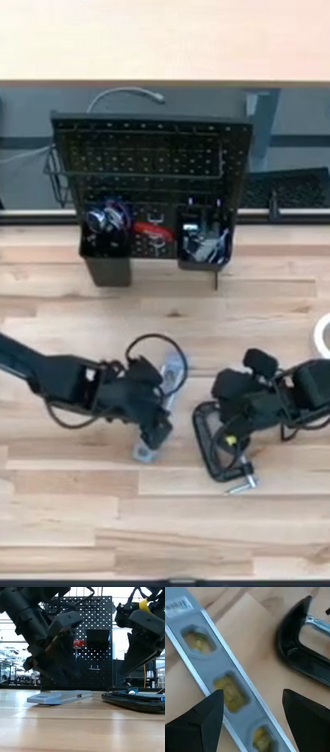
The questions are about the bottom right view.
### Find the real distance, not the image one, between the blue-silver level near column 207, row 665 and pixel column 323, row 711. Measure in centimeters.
Approximately 9.1 cm.

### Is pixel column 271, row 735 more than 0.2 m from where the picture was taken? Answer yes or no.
No

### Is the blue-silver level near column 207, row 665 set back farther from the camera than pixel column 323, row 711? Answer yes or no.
Yes

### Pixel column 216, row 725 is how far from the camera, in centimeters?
It's about 8.2 cm away.

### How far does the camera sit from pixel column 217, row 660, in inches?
5.1 in or so.

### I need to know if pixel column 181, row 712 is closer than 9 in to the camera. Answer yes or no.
Yes

